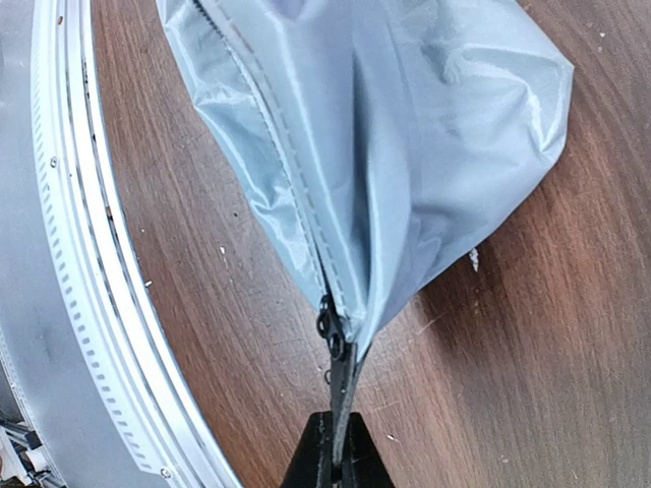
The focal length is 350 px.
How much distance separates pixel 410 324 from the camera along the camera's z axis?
139mm

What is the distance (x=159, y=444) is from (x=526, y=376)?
0.258 metres

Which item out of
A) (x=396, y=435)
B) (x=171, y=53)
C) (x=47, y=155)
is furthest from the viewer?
(x=47, y=155)

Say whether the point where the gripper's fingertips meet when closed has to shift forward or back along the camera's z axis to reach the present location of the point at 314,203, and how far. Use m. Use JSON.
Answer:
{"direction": "back", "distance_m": 0.028}

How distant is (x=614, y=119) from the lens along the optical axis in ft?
0.322

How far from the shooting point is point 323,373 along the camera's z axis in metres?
0.156

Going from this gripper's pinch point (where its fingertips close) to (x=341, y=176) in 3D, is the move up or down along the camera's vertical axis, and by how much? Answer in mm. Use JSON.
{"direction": "up", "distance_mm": 66}

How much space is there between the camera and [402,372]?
142mm

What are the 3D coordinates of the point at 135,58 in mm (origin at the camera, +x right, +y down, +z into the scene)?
(-132, -124, 185)

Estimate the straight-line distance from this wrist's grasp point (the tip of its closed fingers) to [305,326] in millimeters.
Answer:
68

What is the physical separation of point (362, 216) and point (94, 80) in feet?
0.869

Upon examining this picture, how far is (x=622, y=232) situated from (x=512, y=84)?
3.07 inches

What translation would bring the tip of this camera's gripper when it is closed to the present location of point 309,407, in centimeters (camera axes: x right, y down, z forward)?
(-1.2, 2.9, 6.9)

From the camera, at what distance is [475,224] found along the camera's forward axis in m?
0.088

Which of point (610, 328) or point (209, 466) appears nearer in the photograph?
point (610, 328)

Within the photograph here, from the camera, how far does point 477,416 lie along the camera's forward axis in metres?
0.131

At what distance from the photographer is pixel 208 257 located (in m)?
0.174

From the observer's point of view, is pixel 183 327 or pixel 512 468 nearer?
pixel 512 468

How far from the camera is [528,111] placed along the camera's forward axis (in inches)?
3.24

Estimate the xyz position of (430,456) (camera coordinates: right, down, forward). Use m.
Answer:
(0.049, 0.105, 0.141)

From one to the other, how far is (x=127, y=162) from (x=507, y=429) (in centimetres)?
26.0

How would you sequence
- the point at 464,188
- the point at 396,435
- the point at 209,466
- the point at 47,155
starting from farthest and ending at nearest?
the point at 47,155
the point at 209,466
the point at 396,435
the point at 464,188

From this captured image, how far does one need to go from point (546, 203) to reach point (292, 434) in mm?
167

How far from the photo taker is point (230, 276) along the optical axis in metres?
0.170

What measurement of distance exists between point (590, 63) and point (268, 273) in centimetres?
17.2

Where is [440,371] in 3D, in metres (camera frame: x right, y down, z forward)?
(0.047, 0.055, 0.136)

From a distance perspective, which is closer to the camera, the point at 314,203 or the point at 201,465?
the point at 314,203
